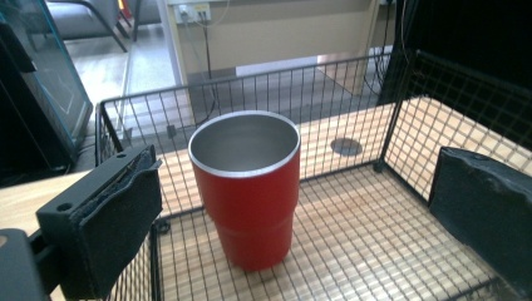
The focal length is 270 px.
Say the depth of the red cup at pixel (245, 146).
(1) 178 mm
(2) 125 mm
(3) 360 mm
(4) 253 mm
4
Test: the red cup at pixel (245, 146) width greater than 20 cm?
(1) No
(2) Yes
1
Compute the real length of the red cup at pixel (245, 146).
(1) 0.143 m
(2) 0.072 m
1
